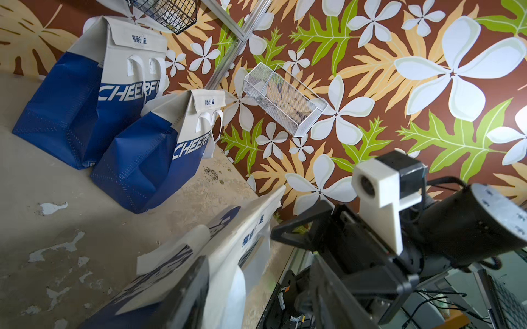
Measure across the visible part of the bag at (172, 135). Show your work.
True span ≈ 28.1 cm
Endpoints: (114, 199), (215, 90)
Span in pixels = √((215 − 114)² + (199 − 90)²) = 149 px
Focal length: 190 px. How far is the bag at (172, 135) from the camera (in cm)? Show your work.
Distance from the camera = focal length × true span / span in pixels = 190 × 28.1 / 149 = 35.8 cm
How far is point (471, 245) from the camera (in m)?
0.168
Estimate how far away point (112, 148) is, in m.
0.325
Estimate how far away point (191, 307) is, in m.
0.073
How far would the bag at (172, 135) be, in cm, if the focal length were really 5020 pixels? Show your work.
Distance from the camera = focal length × true span / span in pixels = 5020 × 28.1 / 149 = 946.7 cm
